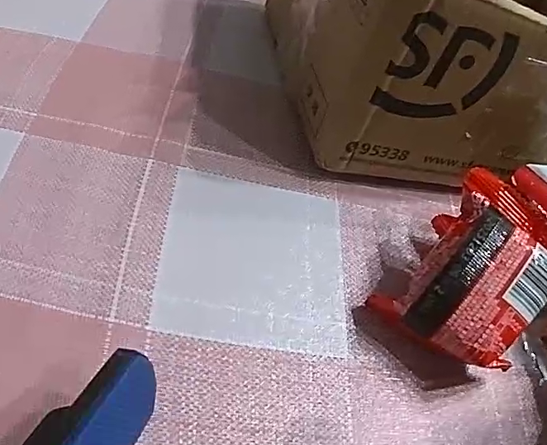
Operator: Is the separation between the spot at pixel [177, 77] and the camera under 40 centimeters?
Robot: Yes.
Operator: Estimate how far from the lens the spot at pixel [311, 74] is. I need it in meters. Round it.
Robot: I'd estimate 0.26 meters.
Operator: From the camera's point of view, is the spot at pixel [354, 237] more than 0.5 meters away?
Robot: No.
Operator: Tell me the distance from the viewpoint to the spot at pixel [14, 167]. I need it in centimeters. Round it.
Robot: Roughly 21 centimeters.
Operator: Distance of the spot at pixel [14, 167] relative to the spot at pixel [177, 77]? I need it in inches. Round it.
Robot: Roughly 4 inches in a straight line.
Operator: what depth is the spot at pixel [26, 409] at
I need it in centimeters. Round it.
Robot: The depth is 15 centimeters.
